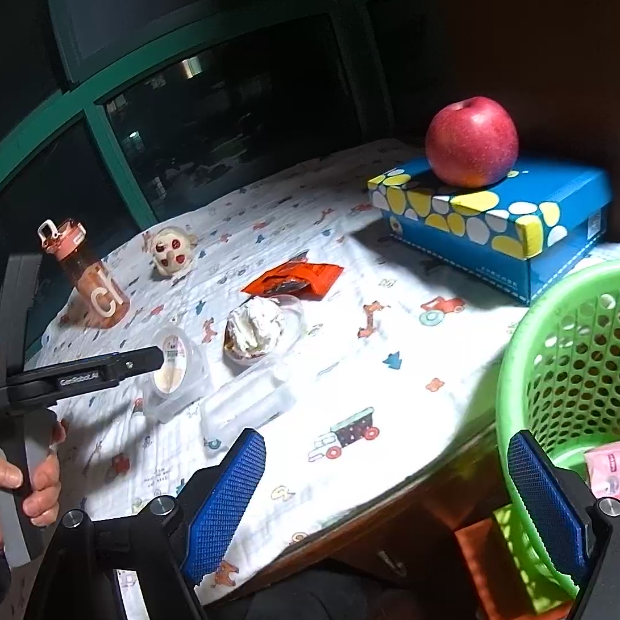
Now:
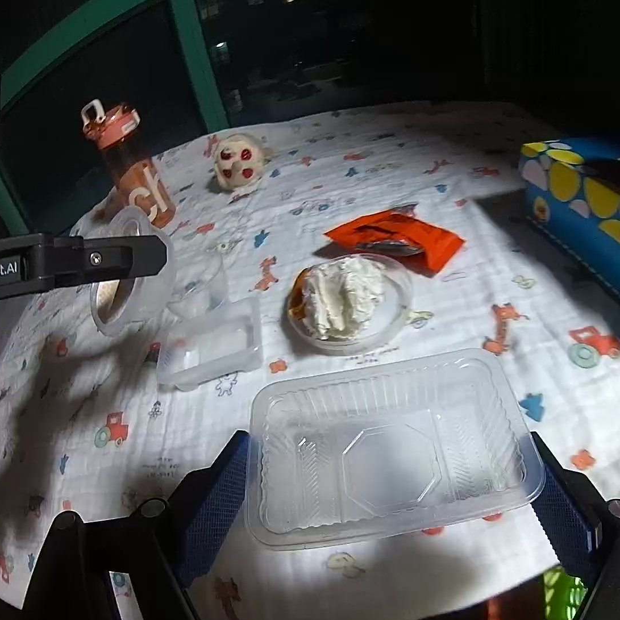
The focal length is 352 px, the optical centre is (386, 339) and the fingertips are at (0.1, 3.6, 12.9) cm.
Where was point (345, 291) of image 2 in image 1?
[251, 319]
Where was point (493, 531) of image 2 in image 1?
[375, 443]
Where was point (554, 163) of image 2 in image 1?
[387, 189]
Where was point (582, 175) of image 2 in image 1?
[404, 190]
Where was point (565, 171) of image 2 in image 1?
[395, 192]
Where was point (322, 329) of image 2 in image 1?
[245, 350]
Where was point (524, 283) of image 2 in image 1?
[387, 283]
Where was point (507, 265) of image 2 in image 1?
[375, 275]
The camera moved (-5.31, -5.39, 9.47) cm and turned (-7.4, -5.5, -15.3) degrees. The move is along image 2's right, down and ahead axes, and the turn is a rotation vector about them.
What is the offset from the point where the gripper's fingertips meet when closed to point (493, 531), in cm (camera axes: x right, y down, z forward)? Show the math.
Same point in image 1: (375, 443)
Lens distortion: too large to triangulate
Estimated depth ~ 15.0 cm
Right of the camera ~ 5.3 cm
Down from the camera ~ 9.5 cm
Offset = (right, down, depth) - fingertips = (5.3, 9.5, 15.0) - (0.1, 3.6, 12.9) = (5.2, 5.9, 2.1) cm
Between the fingers? no
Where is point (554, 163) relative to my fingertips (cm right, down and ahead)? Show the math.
Same point in image 1: (387, 189)
Lens distortion: too large to triangulate
Estimated depth ~ 23.4 cm
Right of the camera ~ 13.6 cm
Down from the camera ~ -14.2 cm
Offset = (right, down, depth) - fingertips = (13.6, -14.2, 23.4) - (0.1, 3.6, 12.9) = (13.5, -17.8, 10.5) cm
Between the fingers? no
